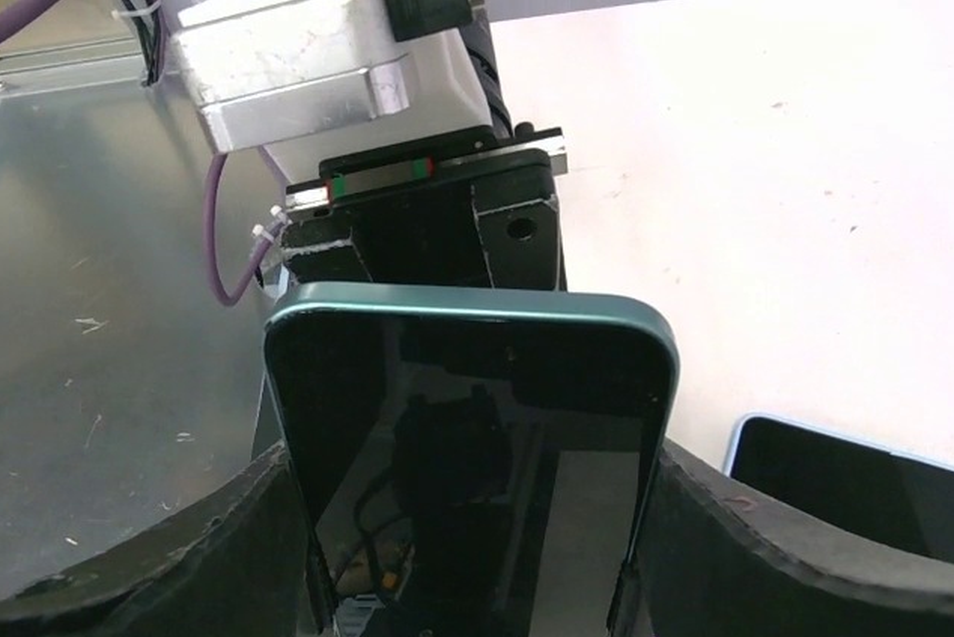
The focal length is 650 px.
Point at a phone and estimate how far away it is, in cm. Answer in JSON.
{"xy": [471, 399], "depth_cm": 11.2}
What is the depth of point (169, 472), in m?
0.417
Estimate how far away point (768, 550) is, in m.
0.081
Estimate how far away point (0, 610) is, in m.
0.052
